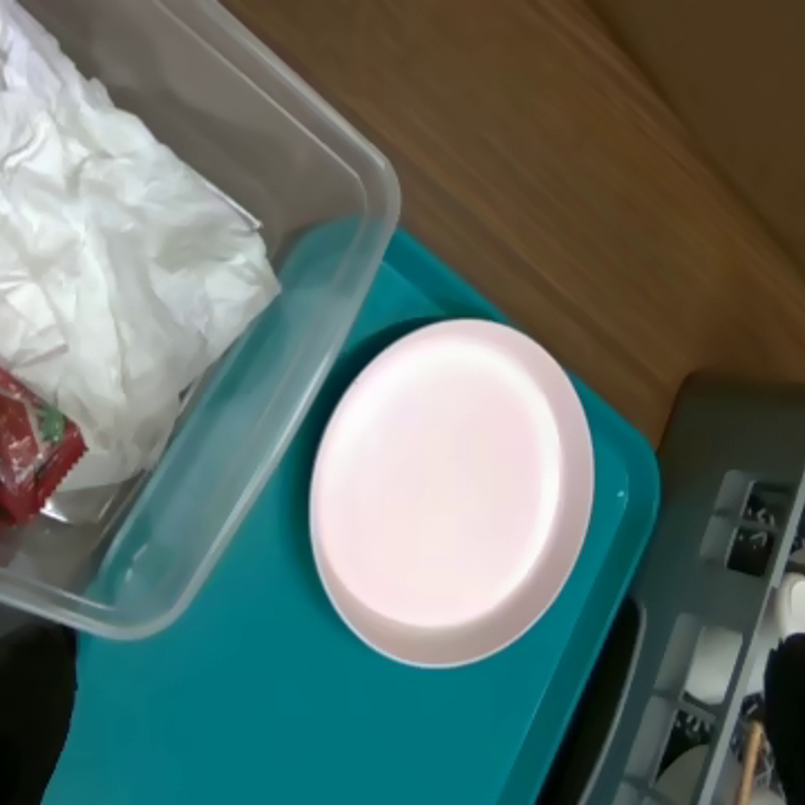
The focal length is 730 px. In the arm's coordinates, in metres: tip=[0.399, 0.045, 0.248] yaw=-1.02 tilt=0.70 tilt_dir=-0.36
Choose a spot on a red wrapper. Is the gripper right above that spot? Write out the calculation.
Red wrapper: at (10, 439)
Where the gripper would land: (98, 460)
Offset right in the image ~ -0.032 m
Offset up in the image ~ 0.011 m
Image right, in the arm's axes = (cos(yaw), sin(yaw)) = (cos(-1.02), sin(-1.02)) = (0.523, -0.852)
Image up, in the arm's axes = (-sin(yaw), cos(yaw)) = (0.852, 0.523)
Move = offset right * image right + offset up * image up = -0.032 * (0.523, -0.852) + 0.011 * (0.852, 0.523) = (-0.007, 0.033) m
Goal = tip + move = (0.399, 0.045) + (-0.007, 0.033) = (0.392, 0.078) m
Distance to move = sqrt((-0.007)**2 + 0.033**2) = 0.034 m
Lined up (within 0.02 m)? 0.034 >= 0.02, so no
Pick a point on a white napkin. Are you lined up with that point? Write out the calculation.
White napkin: at (65, 242)
Where the gripper would land: (98, 460)
Offset right in the image ~ -0.012 m
Offset up in the image ~ 0.084 m
Image right, in the arm's axes = (cos(yaw), sin(yaw)) = (cos(-1.02), sin(-1.02)) = (0.523, -0.852)
Image up, in the arm's axes = (-sin(yaw), cos(yaw)) = (0.852, 0.523)
Move = offset right * image right + offset up * image up = -0.012 * (0.523, -0.852) + 0.084 * (0.852, 0.523) = (0.065, 0.054) m
Goal = tip + move = (0.399, 0.045) + (0.065, 0.054) = (0.464, 0.099) m
Distance to move = sqrt(0.065**2 + 0.054**2) = 0.085 m
Lined up (within 0.02 m)? 0.085 >= 0.02, so no
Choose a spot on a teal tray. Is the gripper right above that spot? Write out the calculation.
Teal tray: at (249, 707)
Where the gripper would land: (98, 460)
Offset right in the image ~ 0.072 m
Offset up in the image ~ -0.130 m
Image right, in the arm's axes = (cos(yaw), sin(yaw)) = (cos(-1.02), sin(-1.02)) = (0.523, -0.852)
Image up, in the arm's axes = (-sin(yaw), cos(yaw)) = (0.852, 0.523)
Move = offset right * image right + offset up * image up = 0.072 * (0.523, -0.852) + (-0.130) * (0.852, 0.523) = (-0.073, -0.129) m
Goal = tip + move = (0.399, 0.045) + (-0.073, -0.129) = (0.326, -0.084) m
Distance to move = sqrt((-0.073)**2 + (-0.129)**2) = 0.148 m
Lined up (within 0.02 m)? 0.148 >= 0.02, so no
